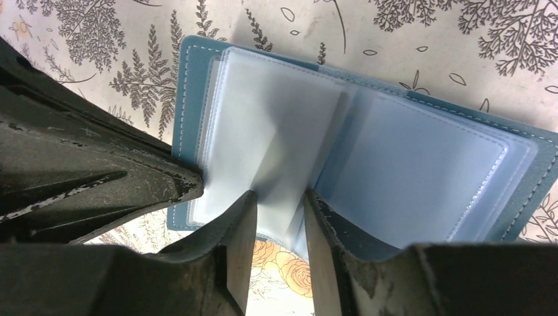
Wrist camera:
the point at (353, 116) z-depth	124 millimeters
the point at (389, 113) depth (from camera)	119 millimeters
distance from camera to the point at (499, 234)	117 millimeters
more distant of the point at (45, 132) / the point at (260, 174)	The point at (260, 174)
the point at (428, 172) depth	119 millimeters
